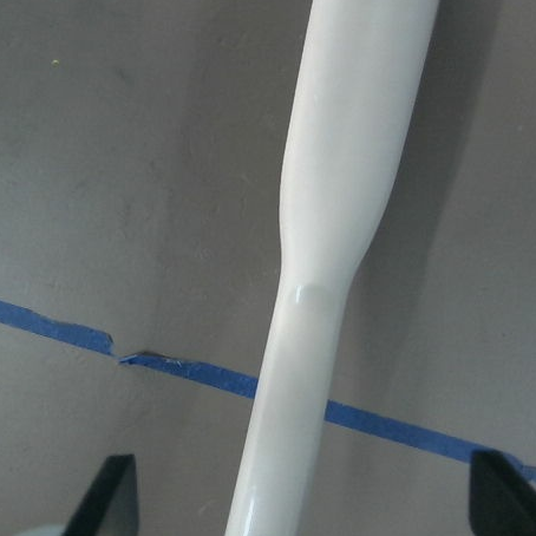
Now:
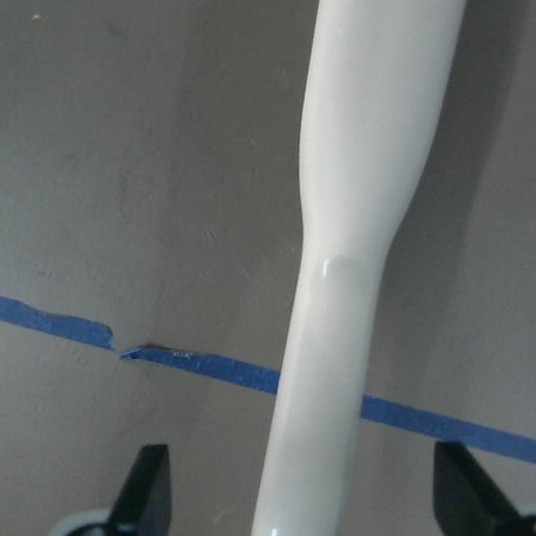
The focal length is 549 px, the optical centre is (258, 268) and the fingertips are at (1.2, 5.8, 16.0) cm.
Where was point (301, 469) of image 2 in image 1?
[273, 466]
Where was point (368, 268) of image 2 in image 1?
[335, 295]
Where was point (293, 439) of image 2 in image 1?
[265, 441]
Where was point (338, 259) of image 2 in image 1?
[309, 286]
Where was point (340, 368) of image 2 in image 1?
[308, 381]
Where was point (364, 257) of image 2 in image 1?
[331, 286]
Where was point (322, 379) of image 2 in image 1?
[294, 389]
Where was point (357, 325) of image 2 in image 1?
[324, 343]
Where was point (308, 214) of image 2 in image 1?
[286, 246]
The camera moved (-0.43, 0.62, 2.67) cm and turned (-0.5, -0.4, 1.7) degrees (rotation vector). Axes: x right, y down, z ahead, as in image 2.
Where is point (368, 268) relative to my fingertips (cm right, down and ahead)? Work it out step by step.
Same point in image 1: (335, 295)
Lens distortion: small
Without the rotation = (335, 295) rotated by (0.5, 0.4, -1.7) degrees = (340, 288)
Disparity in x = 340 - 368 = -28 px
Pixels from centre = 340 - 258 = 82 px
Depth = (focal length * move right - pixels from centre * move ahead) / disparity = (549 * (-0.43) - 82 * 2.67) / (-28) = (-236.07 - 218.94) / (-28) = -455.01 / (-28) = 16.3 cm
Right of the camera = (x - centre x) * depth / focal length = (368 - 258) * 16.3 / 549 = 3.3 cm
Down from the camera = (y - centre y) * depth / focal length = (268 - 268) * 16.3 / 549 = 0.0 cm
Offset = (right, down, depth) - fingertips = (3.3, 0.0, 16.3) - (1.2, 5.8, 16.0) = (2.1, -5.8, 0.3) cm
Between the fingers? no
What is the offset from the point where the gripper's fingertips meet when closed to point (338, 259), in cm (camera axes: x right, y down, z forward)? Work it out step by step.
Same point in image 1: (309, 286)
Lens distortion: small
Without the rotation = (309, 286) rotated by (0.5, 0.4, -1.7) degrees = (313, 280)
Disparity in x = 313 - 338 = -25 px
Pixels from centre = 313 - 258 = 55 px
Depth = (focal length * move right - pixels from centre * move ahead) / disparity = (549 * (-0.43) - 55 * 2.67) / (-25) = (-236.07 - 146.85) / (-25) = -382.92 / (-25) = 15.3 cm
Right of the camera = (x - centre x) * depth / focal length = (338 - 258) * 15.3 / 549 = 2.2 cm
Down from the camera = (y - centre y) * depth / focal length = (259 - 268) * 15.3 / 549 = -0.3 cm
Offset = (right, down, depth) - fingertips = (2.2, -0.3, 15.3) - (1.2, 5.8, 16.0) = (1.0, -6.1, -0.7) cm
Between the fingers? no
